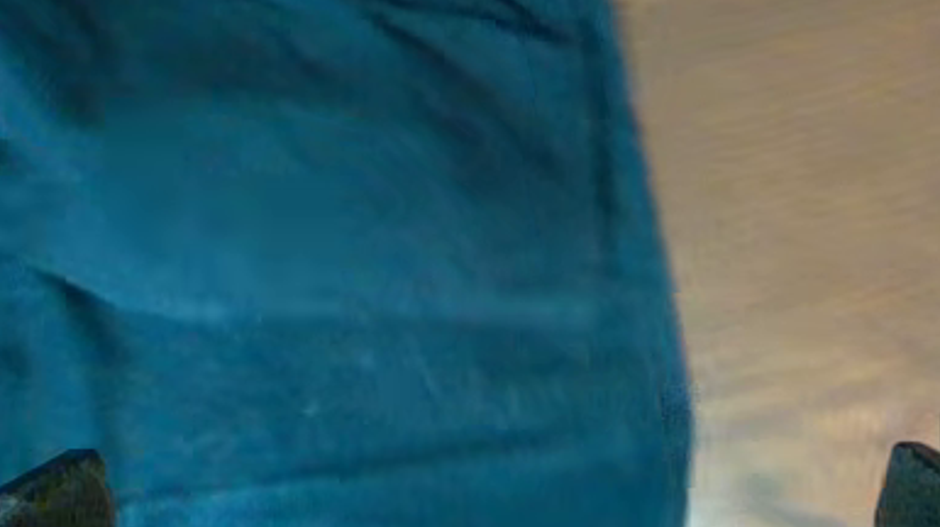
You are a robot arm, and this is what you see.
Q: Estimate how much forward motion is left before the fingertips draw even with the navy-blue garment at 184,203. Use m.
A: 0.196
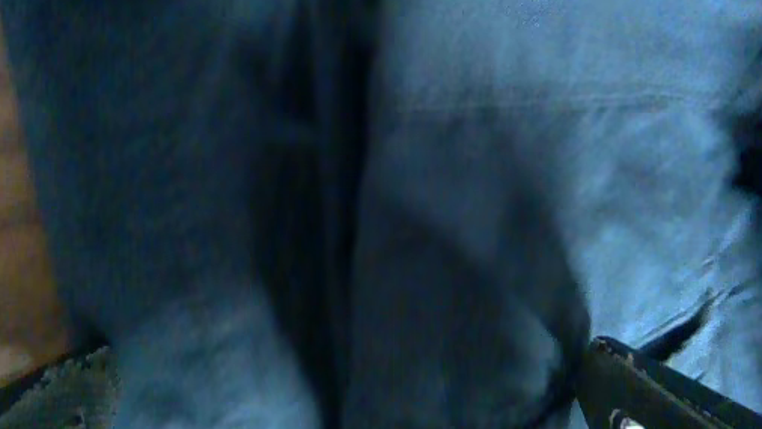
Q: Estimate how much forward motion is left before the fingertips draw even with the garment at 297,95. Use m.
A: 0.037
